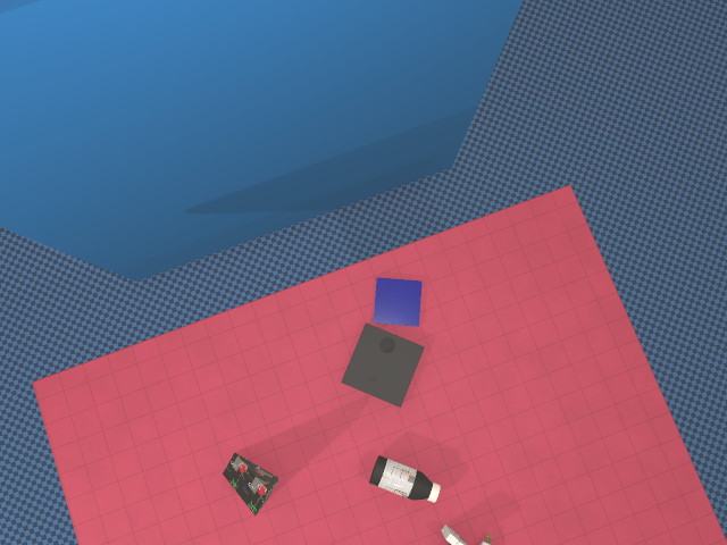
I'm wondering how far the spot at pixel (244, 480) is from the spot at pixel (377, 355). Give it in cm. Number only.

30.2

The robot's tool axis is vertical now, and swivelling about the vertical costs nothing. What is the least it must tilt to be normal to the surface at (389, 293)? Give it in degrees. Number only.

0

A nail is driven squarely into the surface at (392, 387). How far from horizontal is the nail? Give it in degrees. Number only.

90

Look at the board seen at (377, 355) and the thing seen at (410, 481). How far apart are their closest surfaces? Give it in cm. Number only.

8.7

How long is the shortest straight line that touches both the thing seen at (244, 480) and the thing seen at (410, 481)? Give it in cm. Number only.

15.4

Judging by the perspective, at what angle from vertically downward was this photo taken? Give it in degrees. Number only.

9

